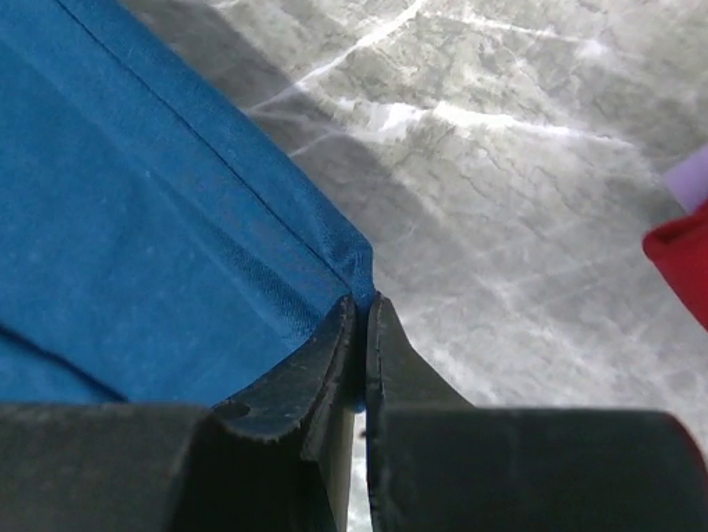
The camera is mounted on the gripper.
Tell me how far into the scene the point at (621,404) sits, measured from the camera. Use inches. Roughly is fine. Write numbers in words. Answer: nine inches
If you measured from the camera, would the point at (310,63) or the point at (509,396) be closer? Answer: the point at (310,63)
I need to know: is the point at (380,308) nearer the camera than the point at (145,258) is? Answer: yes
